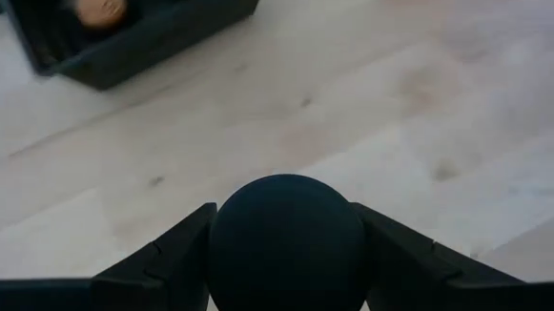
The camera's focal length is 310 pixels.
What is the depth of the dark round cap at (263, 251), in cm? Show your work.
Physical size ≈ 4.3 cm
Endpoints: (209, 251), (365, 251)
Size in the image = 365 − 209 = 156 px
Depth = focal length × physical size / size in the image = 310 × 4.3 / 156 = 8.5 cm
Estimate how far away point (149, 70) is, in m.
0.223
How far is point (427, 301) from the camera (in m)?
0.063
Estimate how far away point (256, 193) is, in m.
0.088
